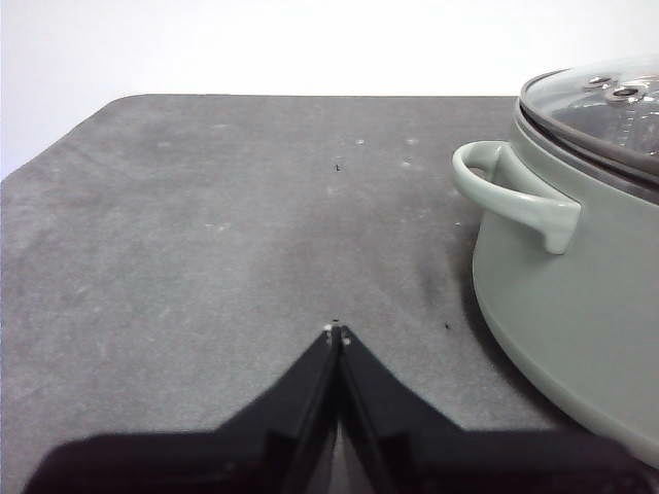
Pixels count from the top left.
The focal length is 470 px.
<question>How far does the spot at (315, 178) lie from the point of view of this shot?
(A) 280 mm
(B) 489 mm</question>
<answer>(B) 489 mm</answer>
<question>How far does the spot at (4, 20) lie from the point of view of this shot?
(A) 386 mm
(B) 685 mm</question>
<answer>(B) 685 mm</answer>
<question>How far does the spot at (164, 381) lie from the point of view of this shot?
(A) 266 mm
(B) 557 mm</question>
<answer>(A) 266 mm</answer>
